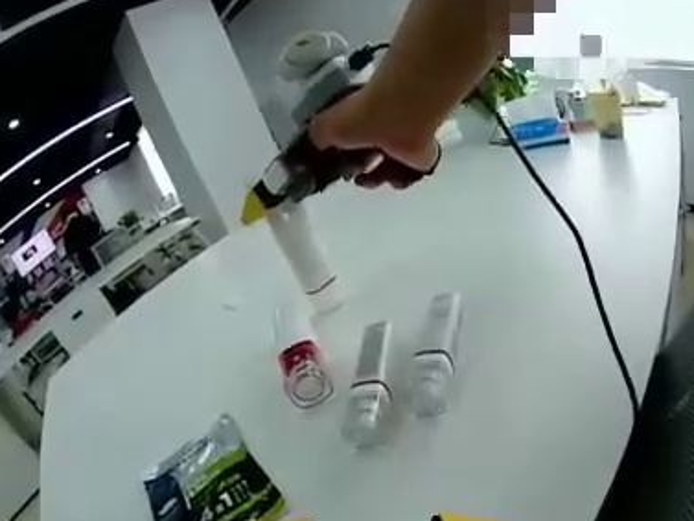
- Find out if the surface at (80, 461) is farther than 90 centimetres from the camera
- no
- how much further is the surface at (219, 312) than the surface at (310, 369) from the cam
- 28.8 centimetres
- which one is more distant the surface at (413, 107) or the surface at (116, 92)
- the surface at (116, 92)
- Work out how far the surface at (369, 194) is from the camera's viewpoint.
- 92.1 centimetres
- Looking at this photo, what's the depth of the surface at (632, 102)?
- 108.8 centimetres
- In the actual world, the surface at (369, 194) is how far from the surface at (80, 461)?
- 79.3 centimetres
